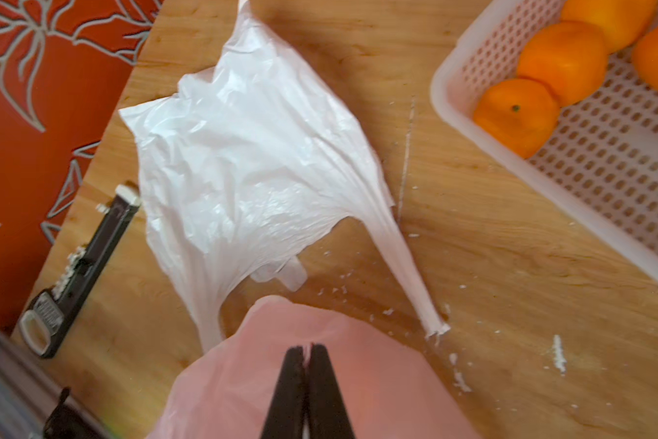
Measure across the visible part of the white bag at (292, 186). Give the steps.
Physical span ≈ 32.5 cm
Edges: (150, 247), (374, 152)
Span in the image = √((374 − 150)² + (247 − 152)²) = 243 px
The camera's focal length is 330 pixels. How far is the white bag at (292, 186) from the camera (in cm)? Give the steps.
Depth = focal length × physical span ÷ span in the image = 330 × 32.5 ÷ 243 = 44.1 cm
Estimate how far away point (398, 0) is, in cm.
47.6
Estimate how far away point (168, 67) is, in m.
0.615
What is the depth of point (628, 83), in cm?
33.7
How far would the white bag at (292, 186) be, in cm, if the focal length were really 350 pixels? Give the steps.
Depth = focal length × physical span ÷ span in the image = 350 × 32.5 ÷ 243 = 46.8 cm
